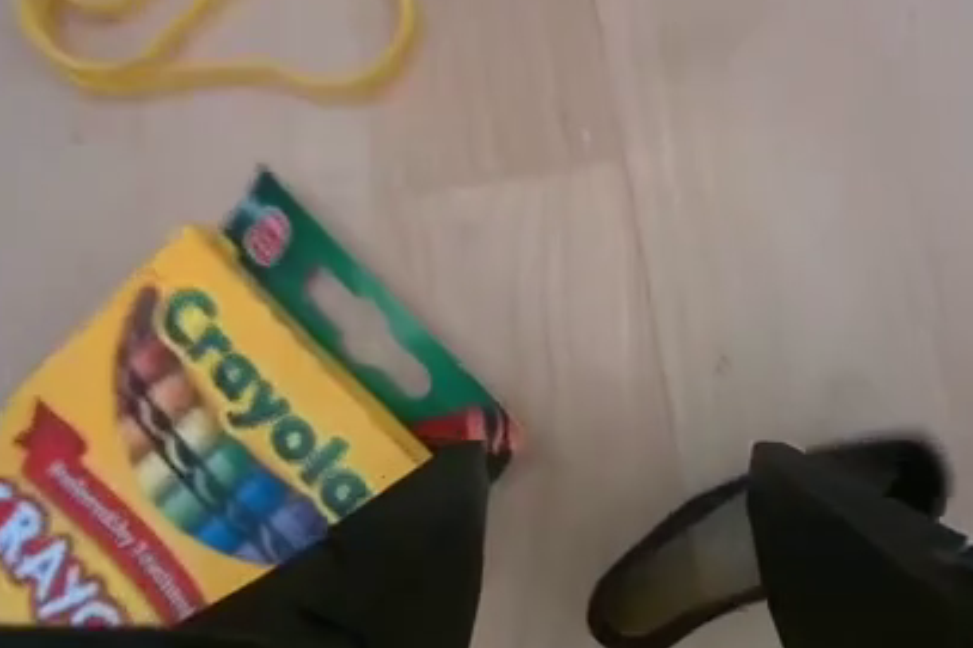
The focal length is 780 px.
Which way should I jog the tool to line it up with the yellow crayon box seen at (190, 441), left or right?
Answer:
left
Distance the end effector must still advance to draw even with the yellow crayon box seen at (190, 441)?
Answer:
about 19 mm
